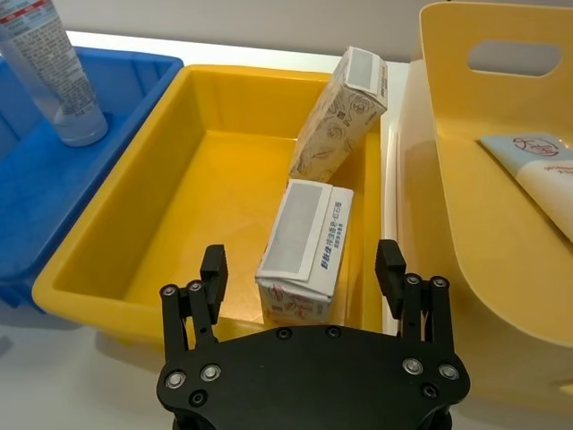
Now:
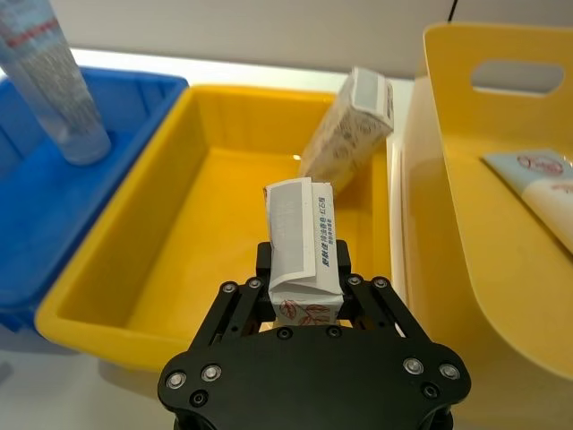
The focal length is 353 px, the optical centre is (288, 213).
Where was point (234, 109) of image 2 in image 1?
[229, 90]
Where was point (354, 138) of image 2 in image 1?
[348, 117]
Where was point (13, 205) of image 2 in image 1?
[11, 185]
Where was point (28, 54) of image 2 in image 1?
[21, 31]
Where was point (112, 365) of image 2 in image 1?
[109, 339]
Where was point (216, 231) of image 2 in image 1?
[211, 211]
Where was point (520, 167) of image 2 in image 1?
[515, 149]
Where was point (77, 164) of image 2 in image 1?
[73, 145]
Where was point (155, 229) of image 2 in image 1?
[151, 208]
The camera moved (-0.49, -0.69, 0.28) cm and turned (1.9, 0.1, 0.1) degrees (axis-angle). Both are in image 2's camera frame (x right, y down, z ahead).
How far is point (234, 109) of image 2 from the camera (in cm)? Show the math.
In image 1: (229, 90)
Lens distortion: small
Corrected for the turn = (229, 90) rotated by (-1.9, -0.1, -0.1) degrees = (229, 103)
Disparity in y = 103 - 109 = -6 px, too small to triangulate
Depth by eye ≈ 31.4 cm
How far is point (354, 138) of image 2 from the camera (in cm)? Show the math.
In image 1: (348, 117)
Lens distortion: small
Corrected for the turn = (348, 117) rotated by (-1.9, -0.1, -0.1) degrees = (347, 129)
Disparity in y = 129 - 138 = -9 px, too small to triangulate
Depth by eye ≈ 24.5 cm
